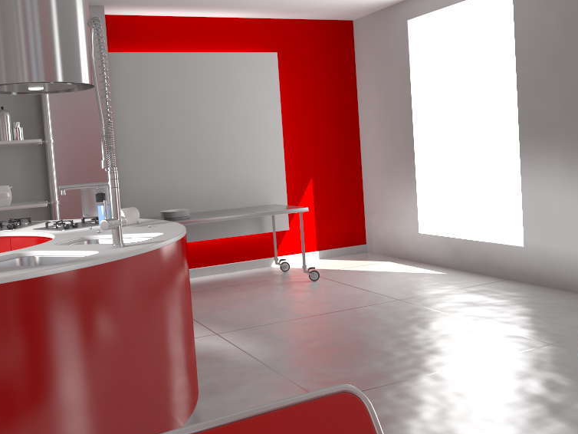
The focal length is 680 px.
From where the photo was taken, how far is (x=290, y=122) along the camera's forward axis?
23.7 feet

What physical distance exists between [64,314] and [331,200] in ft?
17.7

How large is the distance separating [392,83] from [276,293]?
2.59m

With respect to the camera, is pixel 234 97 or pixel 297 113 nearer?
pixel 234 97

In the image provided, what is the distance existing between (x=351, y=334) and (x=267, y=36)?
3.79m

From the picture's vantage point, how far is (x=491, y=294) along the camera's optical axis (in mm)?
5288

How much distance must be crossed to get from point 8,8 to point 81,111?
8.37 feet

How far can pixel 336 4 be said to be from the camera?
21.7 ft

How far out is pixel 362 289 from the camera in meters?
5.77

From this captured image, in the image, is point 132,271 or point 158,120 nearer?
point 132,271

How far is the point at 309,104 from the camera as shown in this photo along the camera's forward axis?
7319 mm

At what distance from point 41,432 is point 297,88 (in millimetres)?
5512

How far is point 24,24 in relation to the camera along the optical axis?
11.3 ft

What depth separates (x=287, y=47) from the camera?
23.5 feet

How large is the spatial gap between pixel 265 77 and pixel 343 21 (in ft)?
4.31

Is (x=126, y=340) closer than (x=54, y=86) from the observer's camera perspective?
Yes

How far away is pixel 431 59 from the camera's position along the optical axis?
6.77m

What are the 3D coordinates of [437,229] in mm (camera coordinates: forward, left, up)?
(6915, -1504, -127)

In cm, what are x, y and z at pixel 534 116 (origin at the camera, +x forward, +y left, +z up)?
(530, -192, 79)

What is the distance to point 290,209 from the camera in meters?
6.11

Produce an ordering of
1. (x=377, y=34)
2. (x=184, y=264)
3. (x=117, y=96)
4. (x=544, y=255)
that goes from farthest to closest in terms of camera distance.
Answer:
(x=377, y=34) > (x=117, y=96) > (x=544, y=255) > (x=184, y=264)

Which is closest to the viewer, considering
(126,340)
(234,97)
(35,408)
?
(35,408)

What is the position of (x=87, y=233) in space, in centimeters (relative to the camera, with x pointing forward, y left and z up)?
(326, 97, -8)
